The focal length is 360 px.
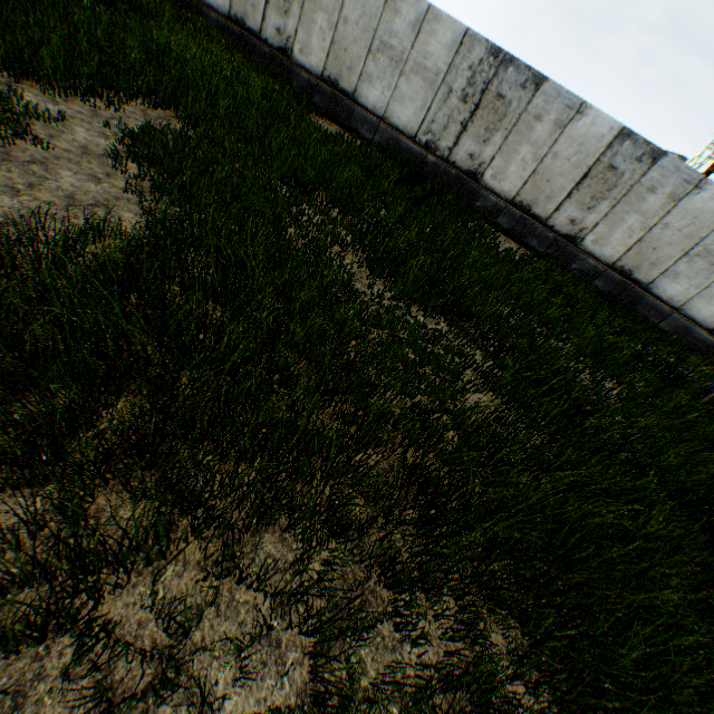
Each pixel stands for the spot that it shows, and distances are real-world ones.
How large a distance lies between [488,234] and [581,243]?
11.4 feet

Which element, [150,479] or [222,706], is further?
[150,479]

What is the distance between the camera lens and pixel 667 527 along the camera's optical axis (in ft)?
13.6

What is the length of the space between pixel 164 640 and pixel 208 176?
585 centimetres

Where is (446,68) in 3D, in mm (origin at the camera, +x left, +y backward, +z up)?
(-2573, -10227, 8261)

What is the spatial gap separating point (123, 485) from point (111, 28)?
11240 millimetres

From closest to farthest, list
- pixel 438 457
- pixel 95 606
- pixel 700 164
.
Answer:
1. pixel 95 606
2. pixel 438 457
3. pixel 700 164

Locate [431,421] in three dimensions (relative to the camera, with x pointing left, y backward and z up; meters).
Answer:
(-0.93, -4.48, -0.80)

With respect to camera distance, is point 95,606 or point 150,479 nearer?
point 95,606

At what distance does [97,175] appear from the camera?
4922mm

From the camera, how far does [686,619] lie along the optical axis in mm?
3424

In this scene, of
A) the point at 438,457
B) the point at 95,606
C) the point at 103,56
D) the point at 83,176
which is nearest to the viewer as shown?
the point at 95,606

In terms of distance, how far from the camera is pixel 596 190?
1034 centimetres

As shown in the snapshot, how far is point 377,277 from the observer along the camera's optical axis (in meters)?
6.12

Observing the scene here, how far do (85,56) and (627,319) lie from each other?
14.5 m

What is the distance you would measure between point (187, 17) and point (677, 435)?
56.6ft

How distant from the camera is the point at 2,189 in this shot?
4043 mm

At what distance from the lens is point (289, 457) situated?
3.03 meters

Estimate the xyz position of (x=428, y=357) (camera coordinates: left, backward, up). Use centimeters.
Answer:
(-105, -522, -1)

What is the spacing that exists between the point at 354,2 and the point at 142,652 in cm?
1447

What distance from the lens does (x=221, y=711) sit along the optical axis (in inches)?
82.5

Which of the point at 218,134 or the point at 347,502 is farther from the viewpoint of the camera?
the point at 218,134

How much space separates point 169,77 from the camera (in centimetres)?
736
